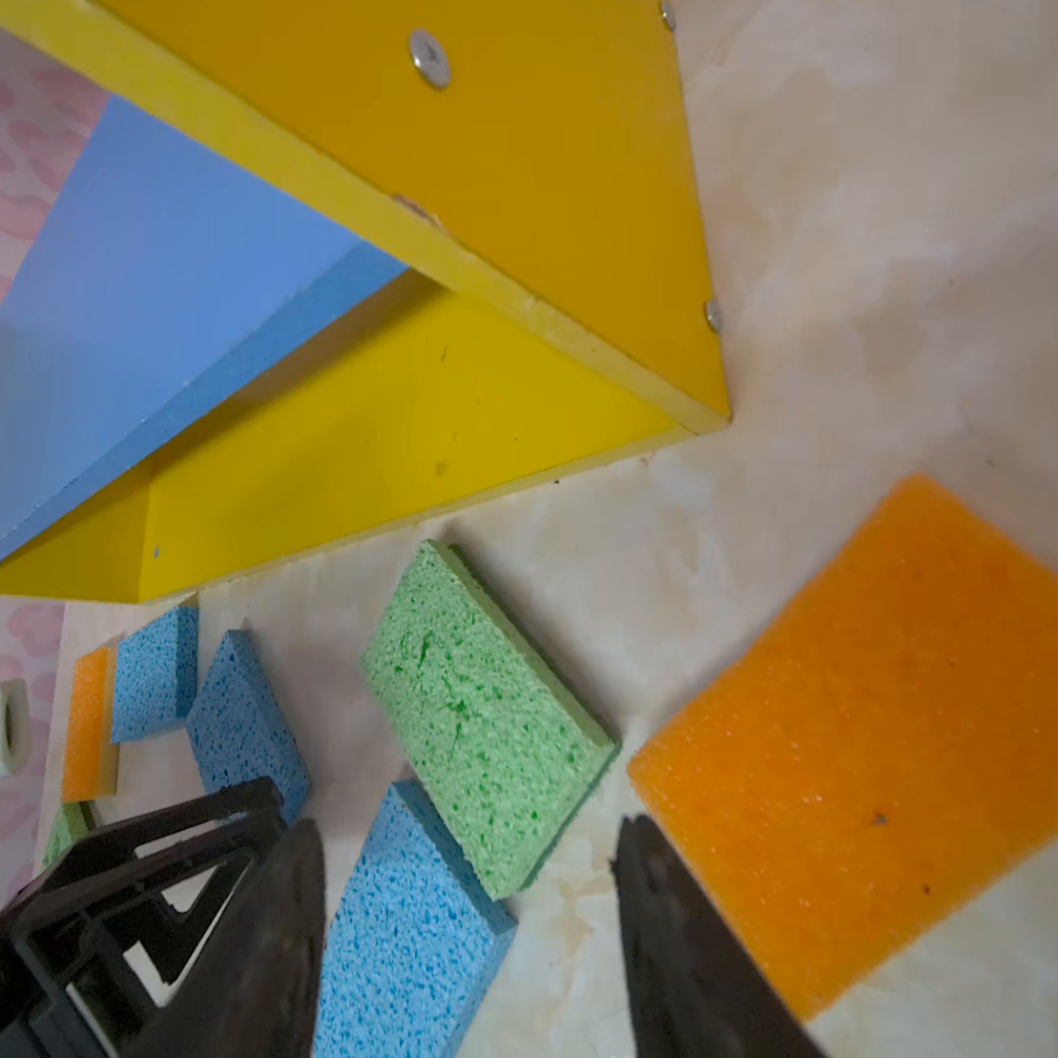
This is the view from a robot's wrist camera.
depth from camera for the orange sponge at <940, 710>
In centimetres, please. That's 14.7 cm.
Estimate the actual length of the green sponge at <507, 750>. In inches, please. About 4.5 in.
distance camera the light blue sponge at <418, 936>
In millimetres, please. About 254 mm.
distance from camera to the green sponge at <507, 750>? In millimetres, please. About 232 mm from the camera.
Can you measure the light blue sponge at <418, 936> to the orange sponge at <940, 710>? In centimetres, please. 20.4 cm or so.
